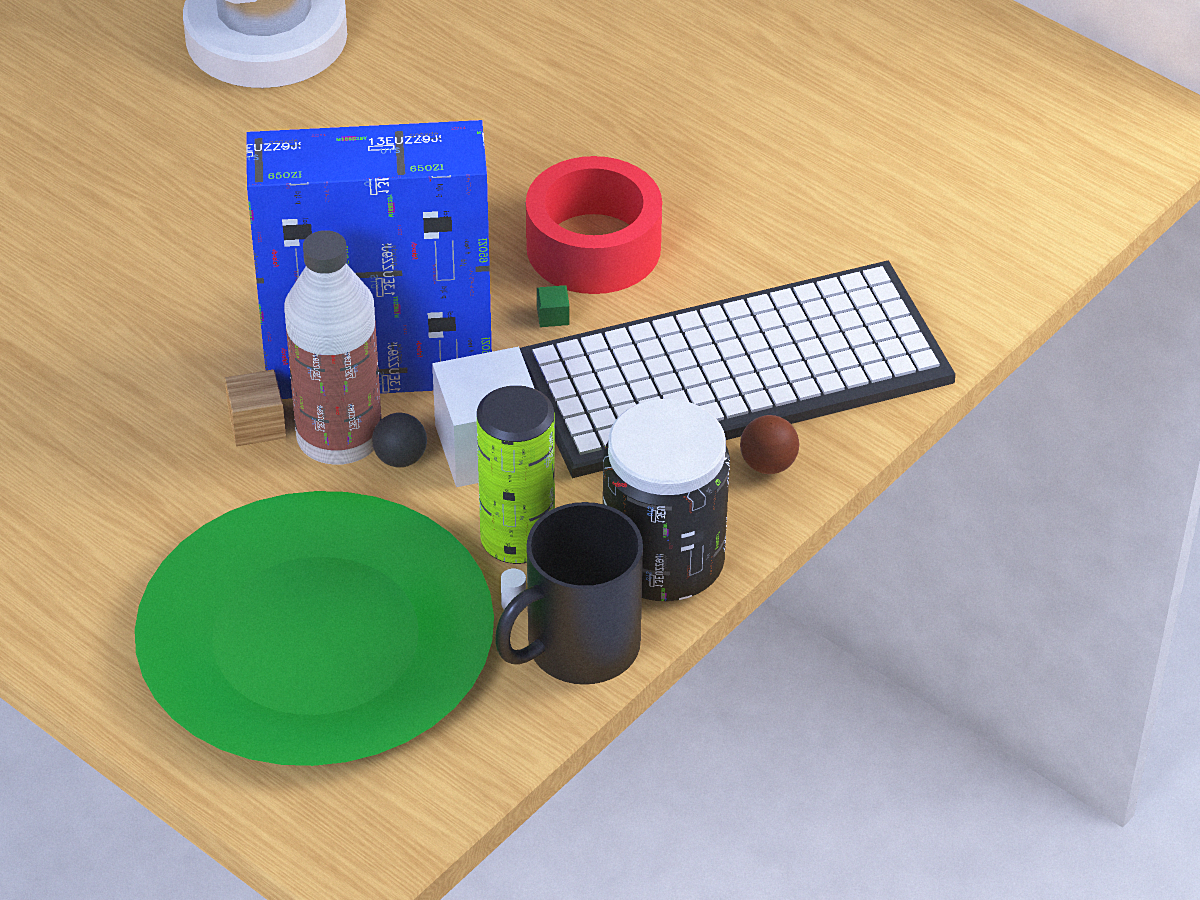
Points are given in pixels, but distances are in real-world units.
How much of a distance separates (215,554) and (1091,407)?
998 mm

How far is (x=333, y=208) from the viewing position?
2.222 metres

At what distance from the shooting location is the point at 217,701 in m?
2.147

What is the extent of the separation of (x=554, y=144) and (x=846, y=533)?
86.0 centimetres

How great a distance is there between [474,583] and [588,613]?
12.6 centimetres

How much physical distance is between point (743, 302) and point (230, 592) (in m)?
0.462

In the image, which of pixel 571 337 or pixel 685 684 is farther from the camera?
pixel 685 684

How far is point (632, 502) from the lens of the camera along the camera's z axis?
2152 millimetres

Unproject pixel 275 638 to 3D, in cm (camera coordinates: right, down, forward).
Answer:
(-22.4, 13.0, 219.3)

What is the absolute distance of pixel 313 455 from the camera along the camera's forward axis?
2.312 metres

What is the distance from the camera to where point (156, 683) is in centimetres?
215.1

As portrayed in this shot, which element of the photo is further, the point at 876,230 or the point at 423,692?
the point at 876,230

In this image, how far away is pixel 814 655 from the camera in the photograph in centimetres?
341.2

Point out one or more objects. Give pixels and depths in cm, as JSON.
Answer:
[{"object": "ball", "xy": [769, 444], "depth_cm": 227.7}, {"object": "can", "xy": [514, 468], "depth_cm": 216.9}]

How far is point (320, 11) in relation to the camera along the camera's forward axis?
2612mm

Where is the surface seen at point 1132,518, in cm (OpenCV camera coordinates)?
(49.7, 6.4, 296.6)

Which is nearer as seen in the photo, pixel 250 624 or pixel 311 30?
pixel 250 624

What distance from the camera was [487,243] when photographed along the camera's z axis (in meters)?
2.258
